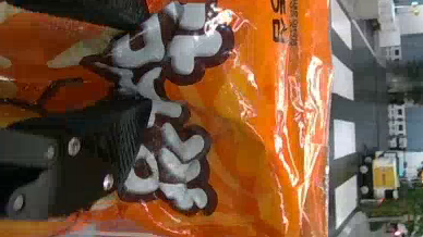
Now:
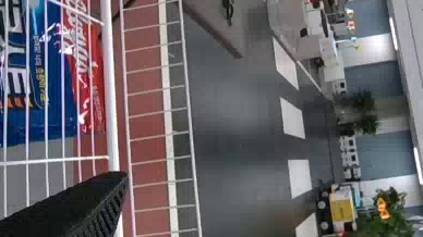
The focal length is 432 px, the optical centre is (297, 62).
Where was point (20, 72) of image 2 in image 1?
out of view
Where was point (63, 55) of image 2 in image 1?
out of view
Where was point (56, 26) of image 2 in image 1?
out of view
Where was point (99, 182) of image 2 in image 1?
on the gripper
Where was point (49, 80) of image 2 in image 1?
out of view
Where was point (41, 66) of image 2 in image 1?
out of view
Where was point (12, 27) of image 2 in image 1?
out of view
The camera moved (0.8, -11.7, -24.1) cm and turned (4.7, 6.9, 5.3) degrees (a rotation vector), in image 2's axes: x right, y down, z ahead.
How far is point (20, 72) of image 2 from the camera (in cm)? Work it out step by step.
In image 1: out of view, so can't triangulate
Estimated depth ≈ 43.3 cm
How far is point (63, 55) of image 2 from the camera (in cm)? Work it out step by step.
In image 1: out of view, so can't triangulate
Estimated depth ≈ 47.0 cm
